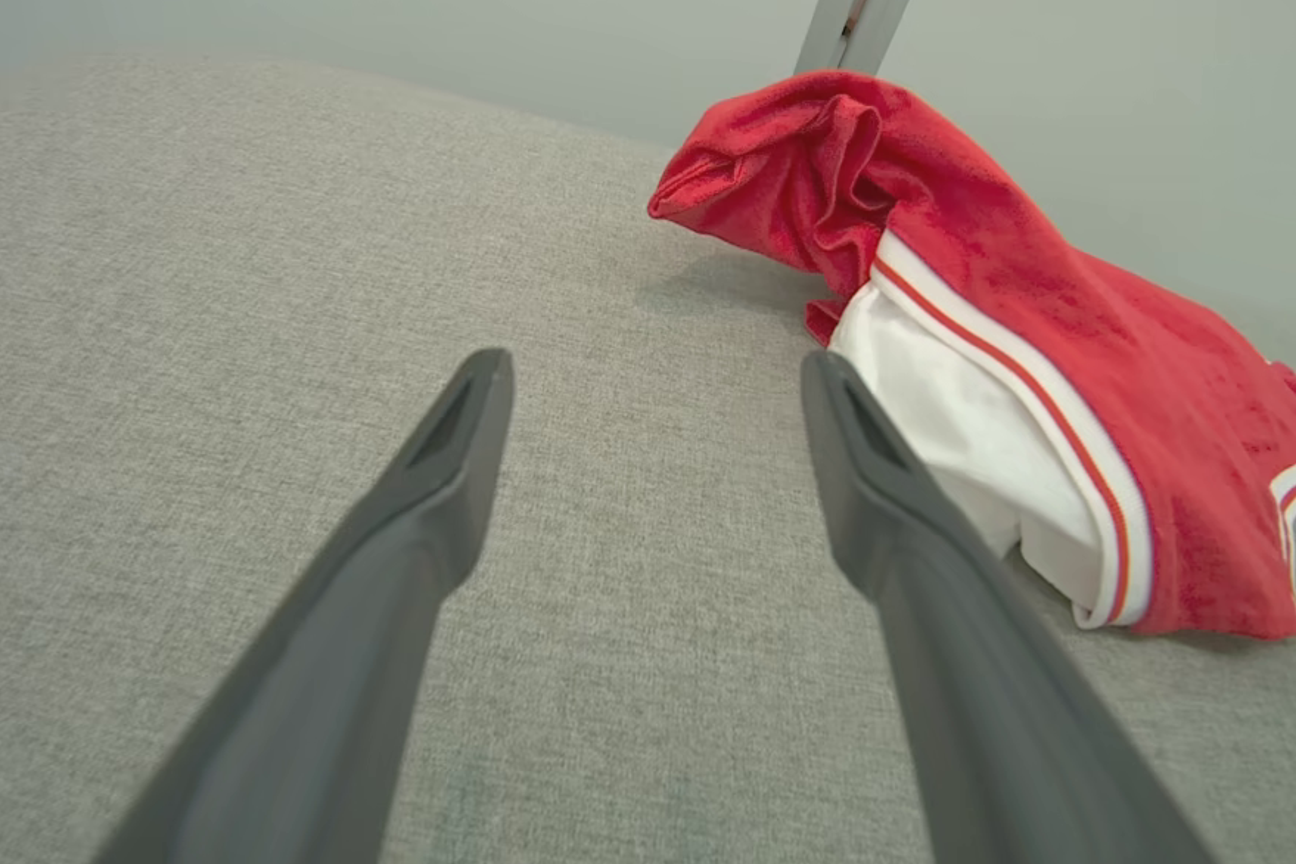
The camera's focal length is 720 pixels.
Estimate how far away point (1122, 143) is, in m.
0.73
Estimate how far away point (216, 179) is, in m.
0.30
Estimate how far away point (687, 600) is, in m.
0.19
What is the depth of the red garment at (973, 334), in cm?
23.7
